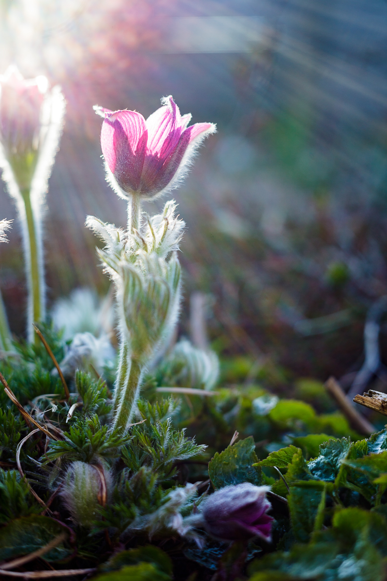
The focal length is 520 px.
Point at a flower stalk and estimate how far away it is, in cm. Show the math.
Position in the image: (144, 244)
Opposite edges: (125, 430), (162, 100)
Size in the image = √((162 - 125)² + (430 - 100)²) = 332 px
True size ≈ 11.2 cm
Depth = focal length × true size / size in the image = 520 × 11.2 / 332 = 17.5 cm
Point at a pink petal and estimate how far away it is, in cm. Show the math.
Position in the image: (125, 147)
Opposite edges: (122, 111), (128, 191)
Size in the image = √((128 - 122)² + (191 - 111)²) = 80 px
True size ≈ 2.7 cm
Depth = focal length × true size / size in the image = 520 × 2.7 / 80 = 17.6 cm
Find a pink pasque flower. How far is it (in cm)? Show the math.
Position in the image: (150, 148)
Opposite edges: (104, 159), (215, 130)
Size in the image = √((215 - 104)² + (159 - 130)²) = 115 px
True size ≈ 3.9 cm
Depth = focal length × true size / size in the image = 520 × 3.9 / 115 = 17.6 cm
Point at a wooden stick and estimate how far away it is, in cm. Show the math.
Position in the image: (53, 360)
Opposite edges: (32, 323), (69, 398)
Size in the image = √((69 - 32)² + (398 - 323)²) = 84 px
True size ≈ 3.3 cm
Depth = focal length × true size / size in the image = 520 × 3.3 / 84 = 20.4 cm
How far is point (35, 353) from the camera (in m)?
0.226
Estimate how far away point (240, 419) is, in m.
0.243
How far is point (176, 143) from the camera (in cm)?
17.8
